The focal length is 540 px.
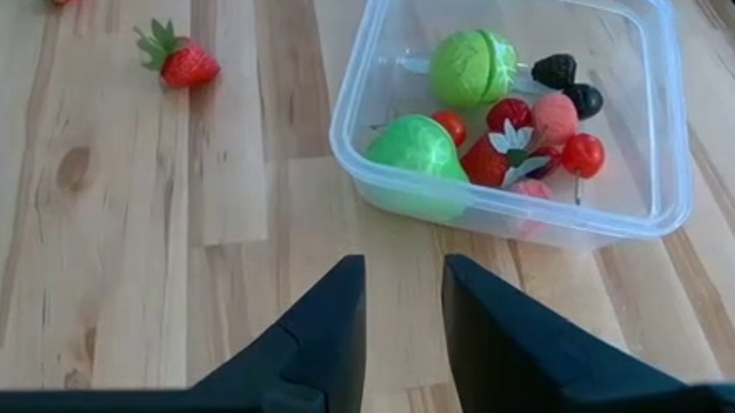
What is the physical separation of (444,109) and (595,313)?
145mm

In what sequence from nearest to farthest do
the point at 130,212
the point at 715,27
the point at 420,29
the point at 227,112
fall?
1. the point at 130,212
2. the point at 227,112
3. the point at 420,29
4. the point at 715,27

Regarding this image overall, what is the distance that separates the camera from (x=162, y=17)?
35.5cm

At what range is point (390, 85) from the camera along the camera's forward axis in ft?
1.132

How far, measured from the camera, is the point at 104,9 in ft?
1.160

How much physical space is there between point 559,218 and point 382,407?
121mm

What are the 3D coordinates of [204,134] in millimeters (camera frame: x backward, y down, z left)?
(-317, -43, 96)

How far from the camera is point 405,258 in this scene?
0.293m

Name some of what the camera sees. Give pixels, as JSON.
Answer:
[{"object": "tupperware", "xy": [517, 95]}]

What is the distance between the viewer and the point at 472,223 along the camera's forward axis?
29.8 cm

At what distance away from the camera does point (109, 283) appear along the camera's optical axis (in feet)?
0.894

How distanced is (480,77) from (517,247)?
0.099 metres

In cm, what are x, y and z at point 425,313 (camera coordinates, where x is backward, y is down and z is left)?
(-28.1, 5.5, -3.0)

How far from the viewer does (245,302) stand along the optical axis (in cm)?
27.5

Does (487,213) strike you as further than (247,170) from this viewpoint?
No

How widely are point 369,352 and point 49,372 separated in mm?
151

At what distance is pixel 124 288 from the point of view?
0.272 m

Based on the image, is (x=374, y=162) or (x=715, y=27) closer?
(x=374, y=162)
